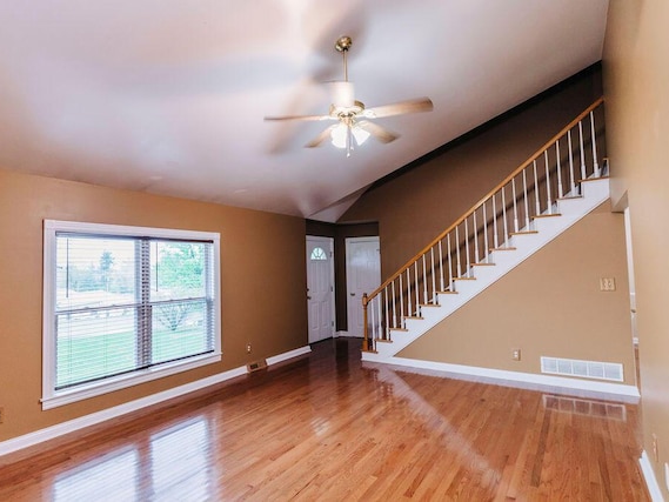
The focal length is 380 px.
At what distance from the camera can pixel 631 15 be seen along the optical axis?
8.13 feet

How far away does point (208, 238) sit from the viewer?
4.94 metres

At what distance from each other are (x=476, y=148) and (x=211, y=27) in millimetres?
4840

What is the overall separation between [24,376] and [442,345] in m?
4.69

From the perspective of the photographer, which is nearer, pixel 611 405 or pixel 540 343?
pixel 611 405

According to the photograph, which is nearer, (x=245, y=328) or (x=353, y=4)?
(x=353, y=4)

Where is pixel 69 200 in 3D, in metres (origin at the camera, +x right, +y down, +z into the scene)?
(-2.54, -0.49, 3.55)

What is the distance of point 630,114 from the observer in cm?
274

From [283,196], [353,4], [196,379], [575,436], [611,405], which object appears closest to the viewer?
[353,4]

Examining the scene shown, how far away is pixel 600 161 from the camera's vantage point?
5413mm

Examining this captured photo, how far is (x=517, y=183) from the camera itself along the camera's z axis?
5802mm

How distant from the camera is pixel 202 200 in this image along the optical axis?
4.85 meters

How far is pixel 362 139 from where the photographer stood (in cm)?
307

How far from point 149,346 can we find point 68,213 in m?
1.67

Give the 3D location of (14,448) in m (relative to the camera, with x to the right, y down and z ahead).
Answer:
(-2.69, 1.66, 3.08)

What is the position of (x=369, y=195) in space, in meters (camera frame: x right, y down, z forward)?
(0.64, -1.02, 7.05)

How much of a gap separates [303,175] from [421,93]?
5.99ft

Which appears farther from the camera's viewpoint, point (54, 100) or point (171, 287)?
point (171, 287)

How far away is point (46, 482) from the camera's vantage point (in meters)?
2.62

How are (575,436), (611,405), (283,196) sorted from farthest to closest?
1. (283,196)
2. (611,405)
3. (575,436)

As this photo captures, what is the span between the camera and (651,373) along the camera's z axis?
8.13ft

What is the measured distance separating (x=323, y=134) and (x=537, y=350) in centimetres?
373

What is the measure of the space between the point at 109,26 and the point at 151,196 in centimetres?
230
